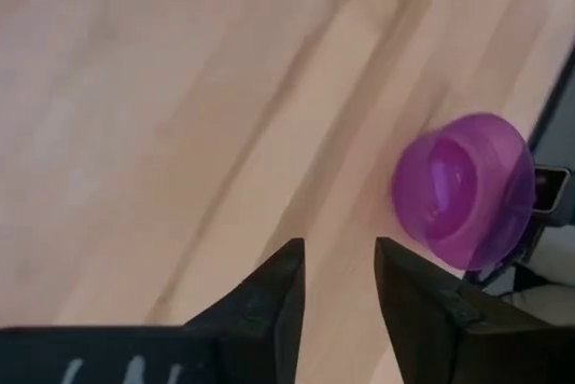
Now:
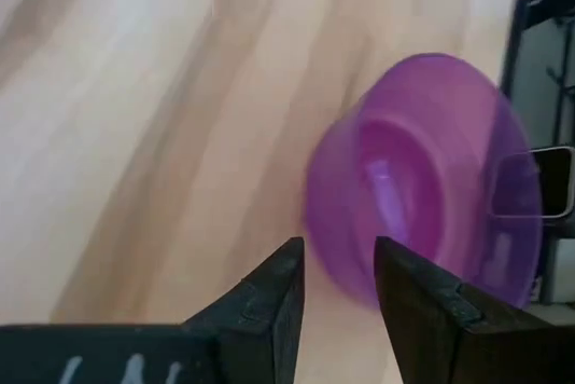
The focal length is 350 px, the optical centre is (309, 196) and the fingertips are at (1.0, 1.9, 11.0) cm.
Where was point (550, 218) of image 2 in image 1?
[541, 212]
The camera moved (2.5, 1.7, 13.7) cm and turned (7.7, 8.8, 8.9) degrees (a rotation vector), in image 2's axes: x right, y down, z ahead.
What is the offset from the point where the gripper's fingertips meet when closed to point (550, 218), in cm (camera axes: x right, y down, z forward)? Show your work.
In image 1: (541, 212)
Lens distortion: small
Without the rotation = (541, 212) rotated by (-7.7, -8.8, -8.9) degrees = (475, 227)
Disparity in x = 475 − 550 = -75 px
Pixels from centre = 475 − 309 = 166 px
Depth = (focal length × move right − pixels from centre × move ahead) ÷ disparity = (350 × 2.5 − 166 × 13.7) ÷ (-75) = (875 − 2274.2) ÷ (-75) = -1399.2 ÷ (-75) = 18.7 cm
Right of the camera ≈ 13.1 cm
Down from the camera ≈ 1.2 cm
Offset = (right, down, depth) − fingertips = (13.1, 1.2, 18.7) − (1.0, 1.9, 11.0) = (12.1, -0.7, 7.7) cm
Would the fingertips close on that exact spot? no
